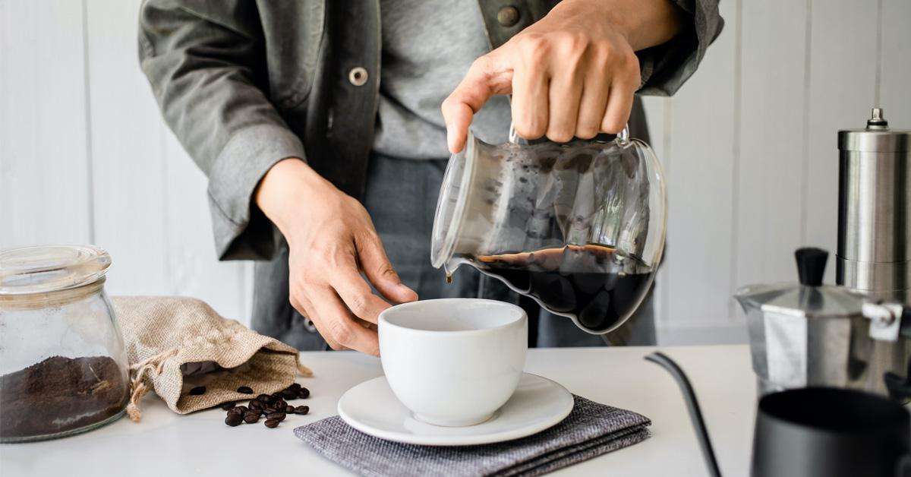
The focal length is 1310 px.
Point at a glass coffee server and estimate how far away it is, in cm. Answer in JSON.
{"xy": [556, 222], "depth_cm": 80.5}
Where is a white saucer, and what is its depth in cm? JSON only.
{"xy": [498, 428], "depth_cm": 77.7}
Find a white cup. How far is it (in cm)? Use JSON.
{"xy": [454, 357], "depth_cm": 76.5}
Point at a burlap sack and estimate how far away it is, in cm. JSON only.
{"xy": [197, 355], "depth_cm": 88.6}
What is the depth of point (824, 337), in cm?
66.4
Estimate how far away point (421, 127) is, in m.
1.171
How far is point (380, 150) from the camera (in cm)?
119.1
